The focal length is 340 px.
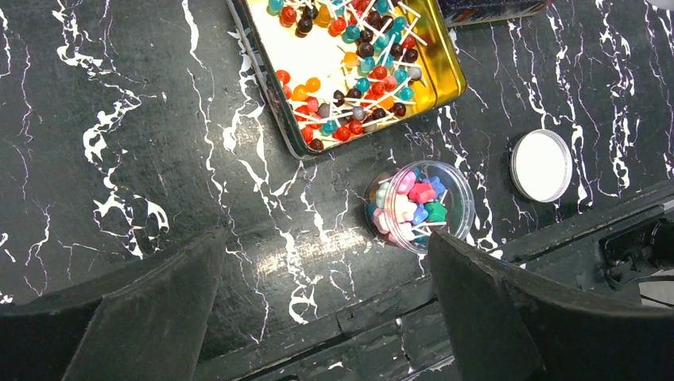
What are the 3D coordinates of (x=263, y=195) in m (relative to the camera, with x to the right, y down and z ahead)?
(-0.061, 0.002, 0.315)

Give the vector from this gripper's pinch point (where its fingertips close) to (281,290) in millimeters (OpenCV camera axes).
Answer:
(-43, 72, 170)

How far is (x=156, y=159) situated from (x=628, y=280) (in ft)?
1.913

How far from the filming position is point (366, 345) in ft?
1.140

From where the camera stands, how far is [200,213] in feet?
0.981

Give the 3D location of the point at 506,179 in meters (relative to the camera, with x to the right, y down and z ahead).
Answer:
(0.204, -0.016, 0.396)

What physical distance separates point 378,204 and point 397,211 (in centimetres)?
1.8

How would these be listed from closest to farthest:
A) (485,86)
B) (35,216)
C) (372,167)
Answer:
(35,216)
(372,167)
(485,86)

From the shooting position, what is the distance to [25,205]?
26.2cm

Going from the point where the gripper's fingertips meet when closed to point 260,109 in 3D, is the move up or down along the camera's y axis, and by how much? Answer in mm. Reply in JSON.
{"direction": "up", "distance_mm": 95}

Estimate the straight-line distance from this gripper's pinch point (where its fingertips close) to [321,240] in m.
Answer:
0.183

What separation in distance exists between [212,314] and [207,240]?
0.660 ft

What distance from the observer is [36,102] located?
0.265 m

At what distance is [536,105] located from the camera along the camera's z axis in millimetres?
410

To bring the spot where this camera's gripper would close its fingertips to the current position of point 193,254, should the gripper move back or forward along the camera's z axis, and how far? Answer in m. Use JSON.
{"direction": "back", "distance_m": 0.033}

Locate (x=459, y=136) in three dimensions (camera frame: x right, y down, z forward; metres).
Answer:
(0.142, -0.064, 0.378)

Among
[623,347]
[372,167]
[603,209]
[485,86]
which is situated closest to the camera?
[623,347]

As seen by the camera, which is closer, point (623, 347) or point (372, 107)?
point (623, 347)

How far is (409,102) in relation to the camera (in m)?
0.348

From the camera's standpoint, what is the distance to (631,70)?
45.9cm

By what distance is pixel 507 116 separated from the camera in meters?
0.397

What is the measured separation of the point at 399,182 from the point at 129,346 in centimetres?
24.0

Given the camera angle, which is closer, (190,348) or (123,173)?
(190,348)

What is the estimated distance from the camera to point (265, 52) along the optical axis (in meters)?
0.264

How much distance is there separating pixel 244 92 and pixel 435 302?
0.292 m

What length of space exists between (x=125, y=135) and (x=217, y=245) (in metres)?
0.198

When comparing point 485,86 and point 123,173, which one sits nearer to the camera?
point 123,173
